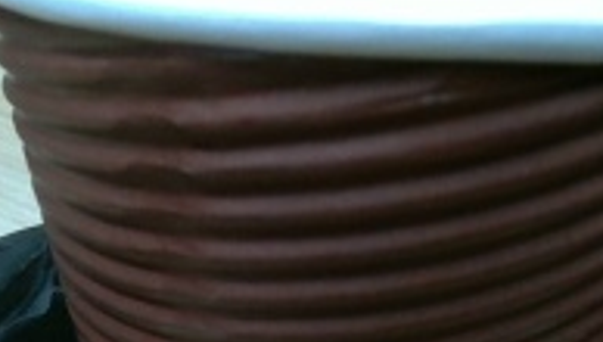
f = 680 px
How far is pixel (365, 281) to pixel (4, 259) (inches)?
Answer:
Approximately 2.0 inches
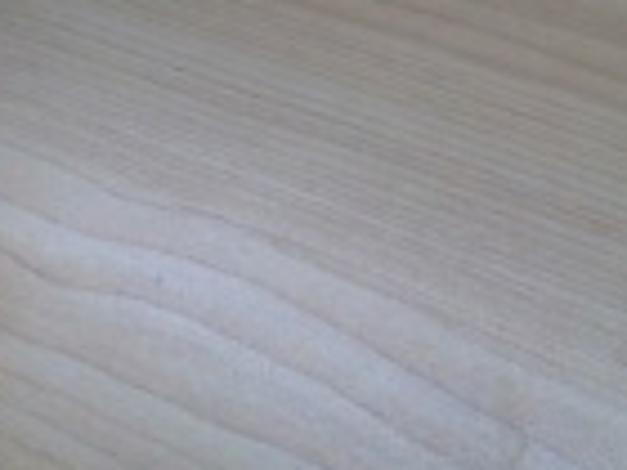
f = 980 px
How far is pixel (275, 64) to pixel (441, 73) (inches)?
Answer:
Approximately 1.7 inches
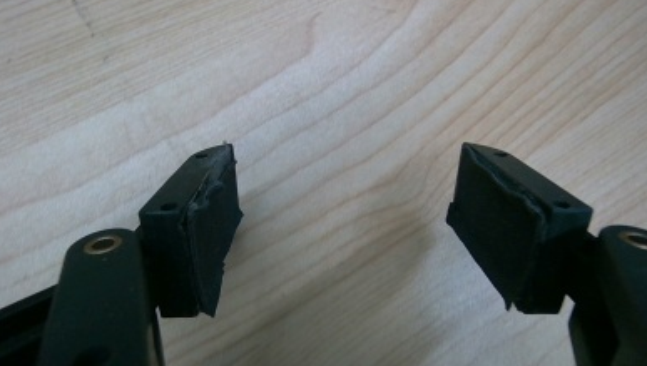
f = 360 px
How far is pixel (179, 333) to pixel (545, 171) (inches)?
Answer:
Approximately 5.2 inches
